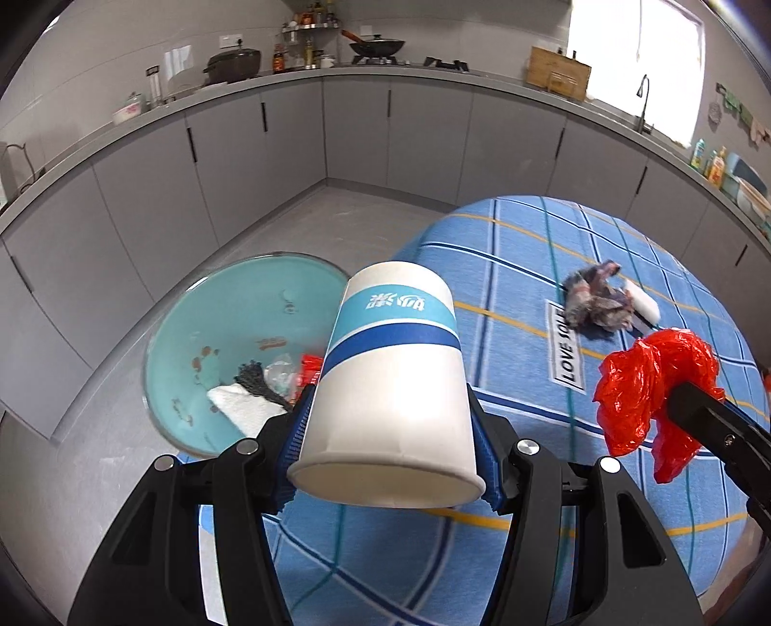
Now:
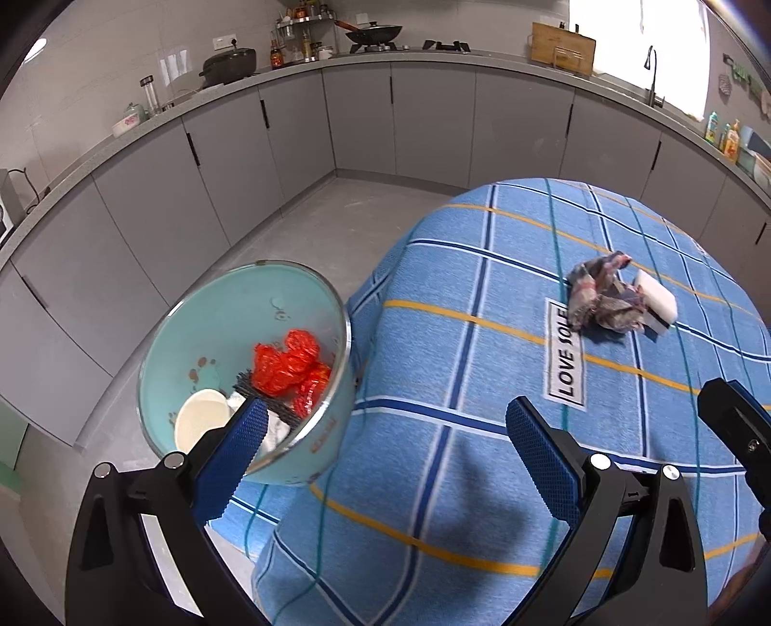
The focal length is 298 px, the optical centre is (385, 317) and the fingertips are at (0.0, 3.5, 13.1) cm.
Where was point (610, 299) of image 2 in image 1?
[603, 299]
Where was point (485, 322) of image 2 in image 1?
[497, 316]
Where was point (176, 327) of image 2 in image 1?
[183, 313]
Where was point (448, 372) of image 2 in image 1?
[469, 356]
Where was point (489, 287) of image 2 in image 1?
[497, 287]
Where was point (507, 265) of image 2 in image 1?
[510, 269]
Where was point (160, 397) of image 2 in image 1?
[165, 383]
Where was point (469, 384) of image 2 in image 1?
[488, 367]
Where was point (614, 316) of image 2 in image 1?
[607, 314]
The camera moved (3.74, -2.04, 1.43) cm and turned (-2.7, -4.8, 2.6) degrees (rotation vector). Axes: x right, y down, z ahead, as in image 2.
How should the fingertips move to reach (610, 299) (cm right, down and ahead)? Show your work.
In image 1: (603, 299)
Lens distortion: too large to triangulate
Estimated depth ≈ 17.5 cm
Right of the camera ≈ 16.7 cm
Down from the camera ≈ -1.4 cm
From the fingertips = (right, down, depth) - fingertips = (16.7, -1.4, 17.5) - (0.0, 3.5, 13.1) = (16.7, -4.9, 4.4) cm
Between the fingers? no
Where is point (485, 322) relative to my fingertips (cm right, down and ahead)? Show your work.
In image 1: (497, 316)
Lens distortion: small
Corrected for the turn = (497, 316) rotated by (2.7, 4.8, -2.6) degrees = (526, 296)
Shift in x = 526 - 485 = 41 px
Pixels from centre = 526 - 385 = 141 px
Depth = (focal length × move right - pixels from centre × move ahead) / shift = (298 × 3.74 - 141 × 1.43) / 41 = (1114.52 - 201.63) / 41 = 912.89 / 41 = 22.3 cm
Right of the camera ≈ 7.9 cm
Down from the camera ≈ 0.4 cm
From the fingertips = (right, down, depth) - fingertips = (7.9, 0.4, 22.3) - (0.0, 3.5, 13.1) = (7.9, -3.1, 9.2) cm
Between the fingers? no
